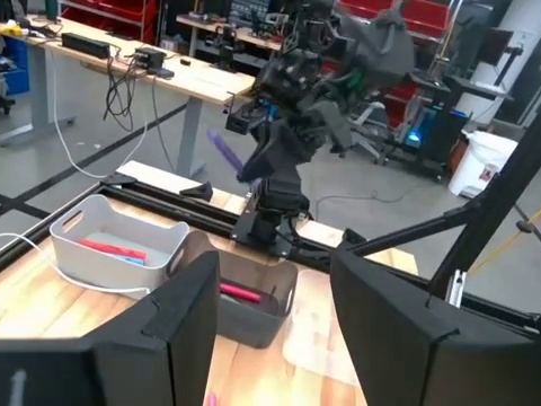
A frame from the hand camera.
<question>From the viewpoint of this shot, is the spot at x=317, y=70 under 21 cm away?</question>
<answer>nope</answer>
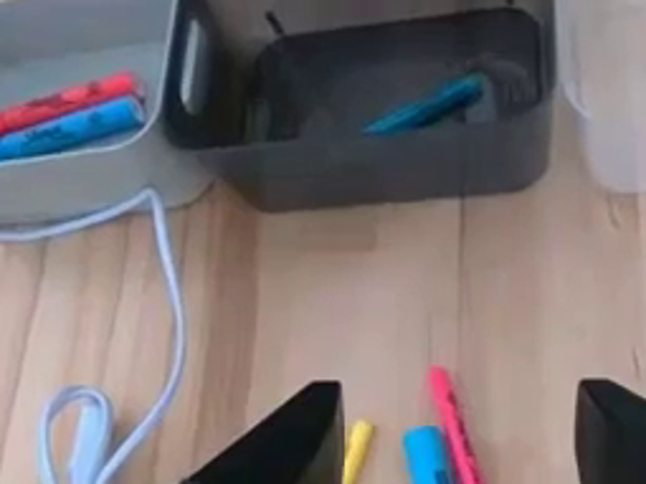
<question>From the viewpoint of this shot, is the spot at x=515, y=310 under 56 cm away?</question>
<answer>yep</answer>
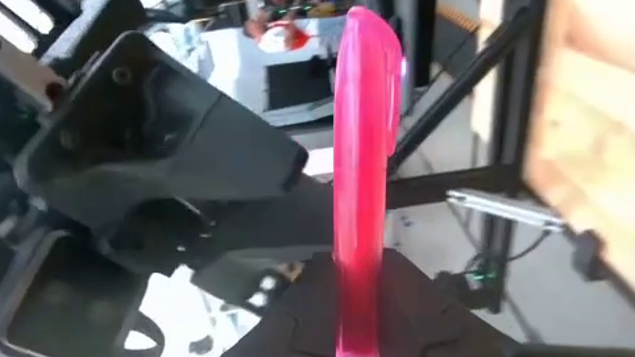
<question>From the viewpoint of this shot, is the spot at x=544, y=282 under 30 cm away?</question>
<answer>nope</answer>
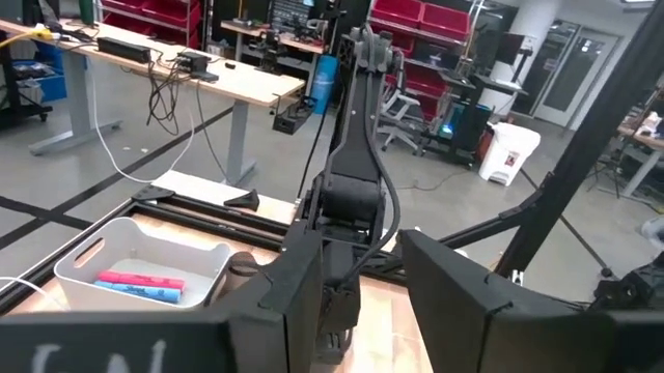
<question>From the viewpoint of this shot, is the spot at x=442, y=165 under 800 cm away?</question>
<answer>yep</answer>
